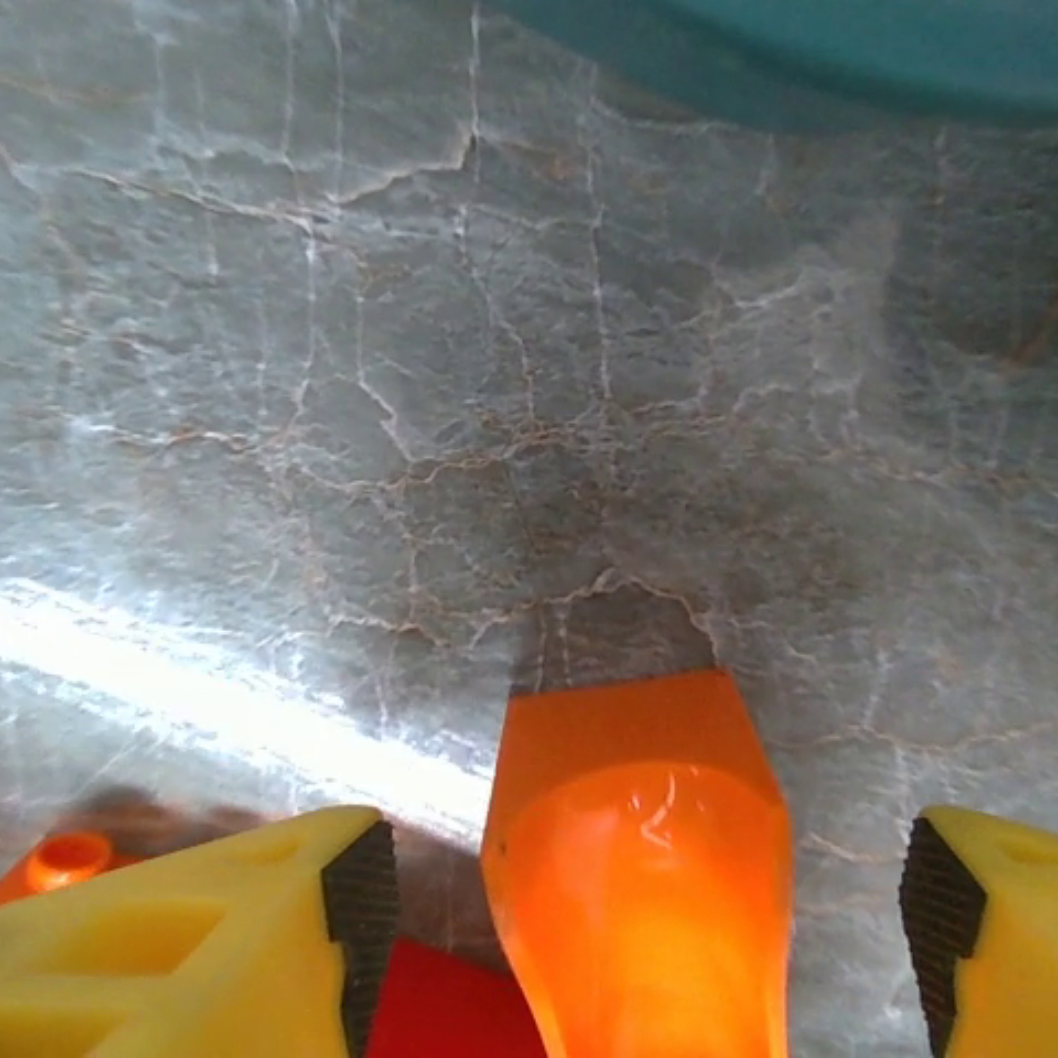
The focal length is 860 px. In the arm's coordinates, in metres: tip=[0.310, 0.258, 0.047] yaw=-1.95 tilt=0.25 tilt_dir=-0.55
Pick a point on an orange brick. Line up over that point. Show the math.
Orange brick: at (638, 871)
Where the gripper would land: (649, 845)
Gap right in the image ≈ -0.001 m
Gap up in the image ≈ -0.003 m
Image right, in the arm's axes = (cos(yaw), sin(yaw)) = (cos(-1.95), sin(-1.95)) = (-0.370, -0.929)
Image up, in the arm's axes = (-sin(yaw), cos(yaw)) = (0.929, -0.370)
Move = gap right × image right + gap up × image up = -0.001 × (-0.370, -0.929) + (-0.003) × (0.929, -0.370) = (-0.002, 0.002) m
New position = tip + move = (0.310, 0.258) + (-0.002, 0.002) = (0.308, 0.260) m
Distance to move = √((-0.002)² + 0.002²) = 0.003 m
Lined up before the move (within 0.02 m)? 0.003 < 0.02, so yes
